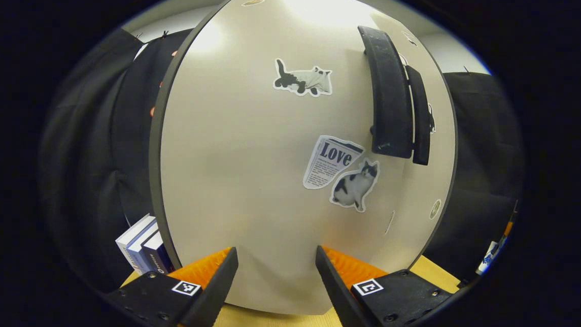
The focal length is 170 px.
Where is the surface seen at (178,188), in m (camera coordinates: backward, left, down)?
(-0.138, 0.117, 0.028)

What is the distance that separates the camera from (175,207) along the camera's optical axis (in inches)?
5.53

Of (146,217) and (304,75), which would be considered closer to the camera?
(304,75)

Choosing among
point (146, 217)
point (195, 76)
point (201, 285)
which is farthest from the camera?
point (146, 217)

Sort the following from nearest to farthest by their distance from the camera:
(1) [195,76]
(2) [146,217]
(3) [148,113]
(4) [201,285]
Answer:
(4) [201,285]
(1) [195,76]
(2) [146,217]
(3) [148,113]

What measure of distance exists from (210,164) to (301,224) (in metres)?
0.108

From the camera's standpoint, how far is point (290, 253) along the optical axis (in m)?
0.152

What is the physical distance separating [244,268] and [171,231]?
106 mm

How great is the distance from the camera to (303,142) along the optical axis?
13.9cm

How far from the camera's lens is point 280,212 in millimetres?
145

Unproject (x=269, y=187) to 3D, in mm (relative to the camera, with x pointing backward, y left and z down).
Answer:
(-142, 19, 24)

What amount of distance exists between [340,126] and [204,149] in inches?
5.00

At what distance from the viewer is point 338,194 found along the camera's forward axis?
14.7 cm

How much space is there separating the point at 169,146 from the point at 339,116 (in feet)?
0.561

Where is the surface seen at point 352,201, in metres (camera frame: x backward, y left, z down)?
(-0.149, -0.062, 0.042)

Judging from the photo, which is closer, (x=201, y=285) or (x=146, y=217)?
(x=201, y=285)

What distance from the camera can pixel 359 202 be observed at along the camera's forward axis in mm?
149

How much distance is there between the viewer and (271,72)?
129 mm

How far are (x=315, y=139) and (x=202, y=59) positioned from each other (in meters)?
0.162

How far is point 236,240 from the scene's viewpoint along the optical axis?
147 millimetres

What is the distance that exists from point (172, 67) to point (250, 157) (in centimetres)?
17.4

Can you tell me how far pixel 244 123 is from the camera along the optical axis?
0.441 ft
